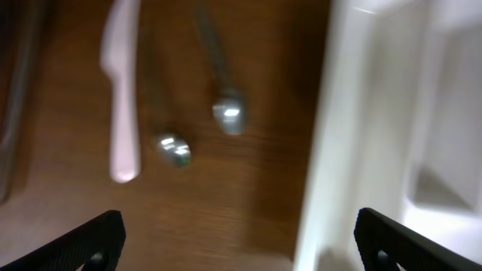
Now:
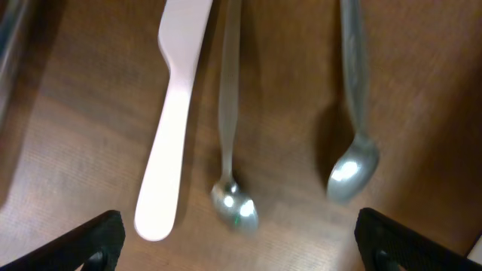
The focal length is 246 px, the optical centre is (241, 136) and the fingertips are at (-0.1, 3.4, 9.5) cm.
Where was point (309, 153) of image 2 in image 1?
[208, 108]
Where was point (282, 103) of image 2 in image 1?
[184, 84]
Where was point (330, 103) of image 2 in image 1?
[211, 78]
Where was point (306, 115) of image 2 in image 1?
[199, 88]
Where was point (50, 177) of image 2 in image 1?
[54, 161]
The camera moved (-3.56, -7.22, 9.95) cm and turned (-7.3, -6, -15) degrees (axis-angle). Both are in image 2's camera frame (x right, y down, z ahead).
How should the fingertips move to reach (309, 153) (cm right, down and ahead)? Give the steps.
Match in image 1: (208, 108)
Lens distortion: small
With the camera's turn undone = (208, 108) rotated by (7.3, 6, 15) degrees = (246, 72)
Parallax in y = 72 - 153 = -81 px
Pixels from centre = 72 - 136 = -64 px
Depth = (focal length · move down - pixels from centre · move ahead) / parallax = (246 · (-7.22) - (-64) · 9.95) / (-81) = (-1776.12 - (-636.8)) / (-81) = -1139.32 / (-81) = 14.1 cm
Right of the camera = (x - centre x) · depth / focal length = (309 - 241) · 14.1 / 246 = 3.9 cm
Down from the camera = (y - centre y) · depth / focal length = (153 - 136) · 14.1 / 246 = 1.0 cm
From the fingertips = (right, down, depth) - fingertips = (3.9, 1.0, 14.1) - (-0.1, 3.4, 9.5) = (4.0, -2.4, 4.6) cm
Between the fingers? no
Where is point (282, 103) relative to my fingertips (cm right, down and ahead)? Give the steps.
Match in image 1: (184, 84)
Lens distortion: small
With the camera's turn undone = (184, 84) rotated by (7.3, 6, 15) degrees = (228, 41)
Parallax in y = 41 - 103 = -62 px
Pixels from centre = 41 - 136 = -95 px
Depth = (focal length · move down - pixels from centre · move ahead) / parallax = (246 · (-7.22) - (-95) · 9.95) / (-62) = (-1776.12 - (-945.25)) / (-62) = -830.87 / (-62) = 13.4 cm
Right of the camera = (x - centre x) · depth / focal length = (282 - 241) · 13.4 / 246 = 2.2 cm
Down from the camera = (y - centre y) · depth / focal length = (103 - 136) · 13.4 / 246 = -1.8 cm
From the fingertips = (right, down, depth) - fingertips = (2.2, -1.8, 13.4) - (-0.1, 3.4, 9.5) = (2.3, -5.2, 3.9) cm
Between the fingers? no
